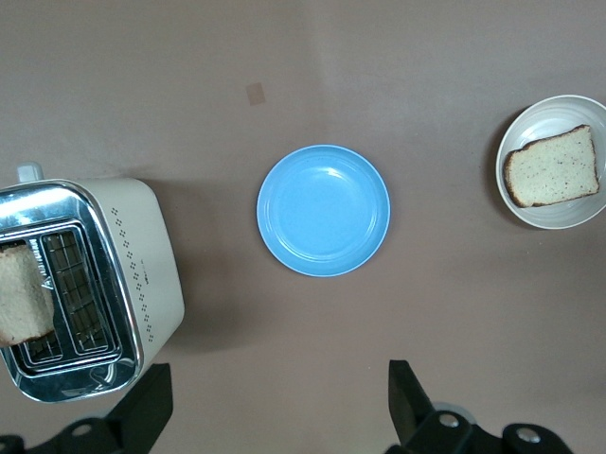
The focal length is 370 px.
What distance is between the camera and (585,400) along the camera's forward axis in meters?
0.634

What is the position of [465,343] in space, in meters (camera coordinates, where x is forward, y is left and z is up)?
(0.612, -0.267, -0.190)

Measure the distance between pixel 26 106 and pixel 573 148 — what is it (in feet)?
2.671

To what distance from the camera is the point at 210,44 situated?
52.9cm

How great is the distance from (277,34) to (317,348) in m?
0.490

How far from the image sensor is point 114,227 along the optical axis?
16.00 inches

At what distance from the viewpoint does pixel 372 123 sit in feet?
1.812

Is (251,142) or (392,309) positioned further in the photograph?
(392,309)

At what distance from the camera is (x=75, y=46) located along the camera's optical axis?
52.4cm

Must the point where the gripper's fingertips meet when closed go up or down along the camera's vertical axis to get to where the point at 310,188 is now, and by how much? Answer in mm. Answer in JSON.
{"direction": "up", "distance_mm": 126}

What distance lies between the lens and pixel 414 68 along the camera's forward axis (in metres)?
0.541

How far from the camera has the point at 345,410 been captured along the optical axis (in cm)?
62.7

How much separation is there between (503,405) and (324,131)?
55.8cm

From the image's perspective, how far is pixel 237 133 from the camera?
550mm

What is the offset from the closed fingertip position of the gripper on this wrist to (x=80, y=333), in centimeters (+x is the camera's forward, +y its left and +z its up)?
(25.1, 24.6, -5.5)

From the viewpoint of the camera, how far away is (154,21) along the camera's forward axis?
52.2 centimetres

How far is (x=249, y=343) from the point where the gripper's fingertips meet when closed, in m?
0.463

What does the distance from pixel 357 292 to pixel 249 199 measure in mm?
228

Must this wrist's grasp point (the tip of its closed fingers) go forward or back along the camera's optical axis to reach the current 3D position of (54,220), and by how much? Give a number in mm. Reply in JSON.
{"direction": "forward", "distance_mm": 217}

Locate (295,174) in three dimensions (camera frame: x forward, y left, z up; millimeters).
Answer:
(551, 15, 85)

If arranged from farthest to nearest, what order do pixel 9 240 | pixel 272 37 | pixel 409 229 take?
pixel 409 229 → pixel 272 37 → pixel 9 240

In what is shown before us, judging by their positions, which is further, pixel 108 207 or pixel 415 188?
pixel 415 188

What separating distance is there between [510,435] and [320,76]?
52.7cm

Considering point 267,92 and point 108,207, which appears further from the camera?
point 267,92

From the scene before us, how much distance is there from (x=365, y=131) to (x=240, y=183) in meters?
0.205

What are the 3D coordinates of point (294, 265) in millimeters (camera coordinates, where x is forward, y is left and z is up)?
(564, 18, -53)

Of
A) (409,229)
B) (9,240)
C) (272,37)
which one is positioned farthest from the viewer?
(409,229)
